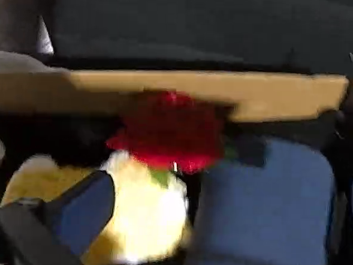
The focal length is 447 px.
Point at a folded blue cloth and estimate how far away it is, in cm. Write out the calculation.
Position in the image: (269, 215)
Endpoints: (196, 215), (328, 230)
Apparent size = √((328 - 196)² + (230 - 215)²) = 133 px
True size ≈ 6.5 cm
Distance = focal length · true size / apparent size = 447 · 6.5 / 133 = 21.8 cm
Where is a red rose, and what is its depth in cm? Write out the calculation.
Position in the image: (173, 138)
Endpoints: (121, 125), (224, 138)
Apparent size = √((224 - 121)² + (138 - 125)²) = 104 px
True size ≈ 5.5 cm
Distance = focal length · true size / apparent size = 447 · 5.5 / 104 = 23.6 cm
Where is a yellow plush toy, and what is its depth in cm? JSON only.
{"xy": [144, 215], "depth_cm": 20.7}
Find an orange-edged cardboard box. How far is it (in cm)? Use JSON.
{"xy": [137, 87], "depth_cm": 25.0}
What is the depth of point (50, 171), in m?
0.21
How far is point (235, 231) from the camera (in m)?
0.20
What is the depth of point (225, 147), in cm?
23.0
